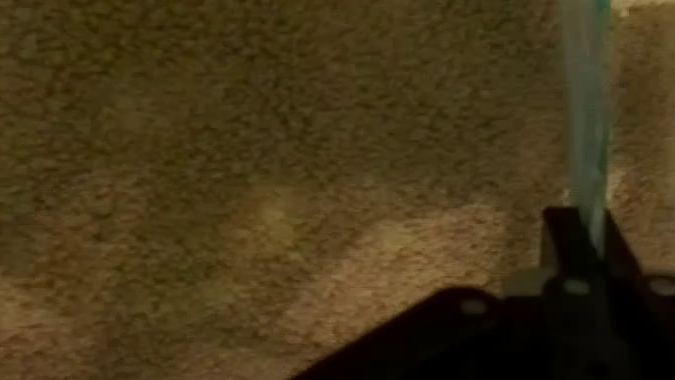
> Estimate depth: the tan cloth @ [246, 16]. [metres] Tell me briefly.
The distance between the lens and the tan cloth @ [246, 16] is 0.174 m.
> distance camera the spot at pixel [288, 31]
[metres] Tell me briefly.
The spot at pixel [288, 31] appears at a camera distance of 0.176 m.
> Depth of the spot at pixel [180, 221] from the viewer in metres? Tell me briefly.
The distance between the lens and the spot at pixel [180, 221] is 0.187 m.
